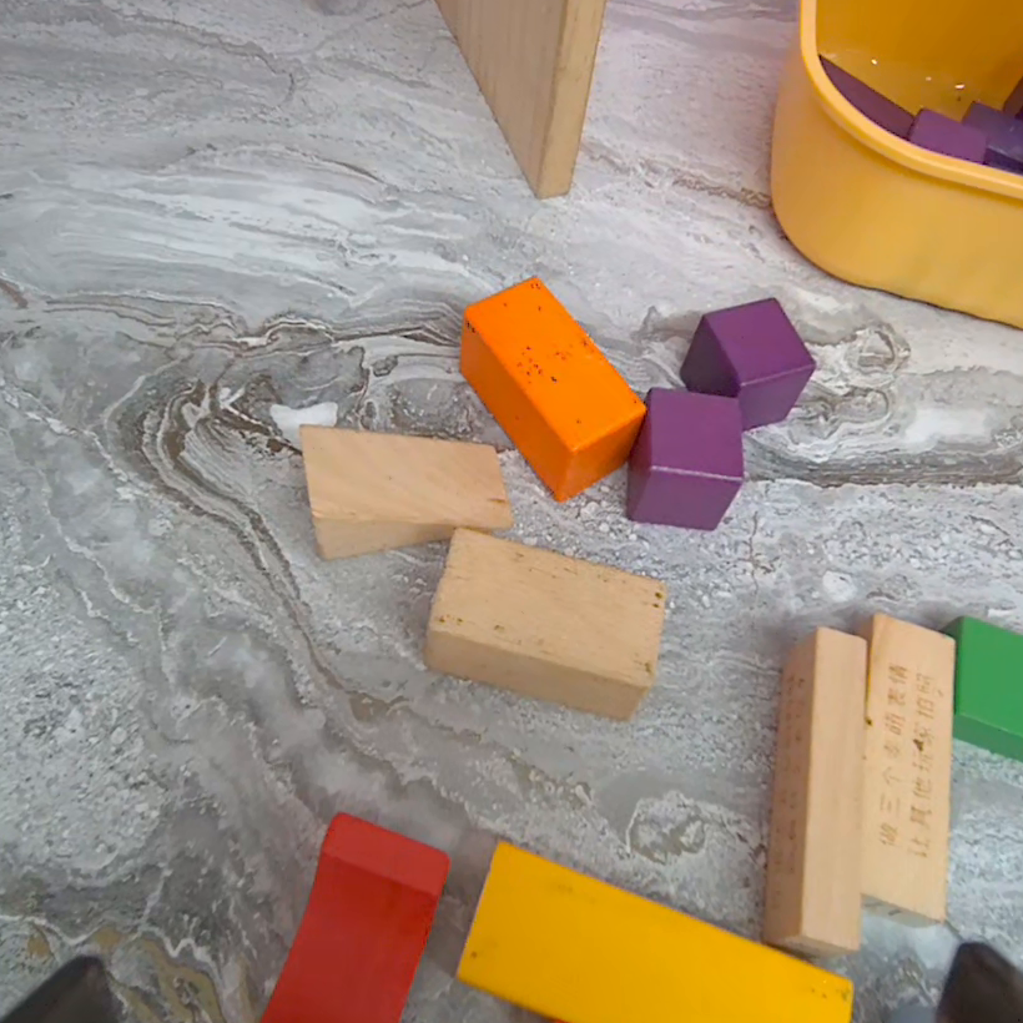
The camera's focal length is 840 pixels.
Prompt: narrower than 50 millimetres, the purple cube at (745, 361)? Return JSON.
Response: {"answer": true}

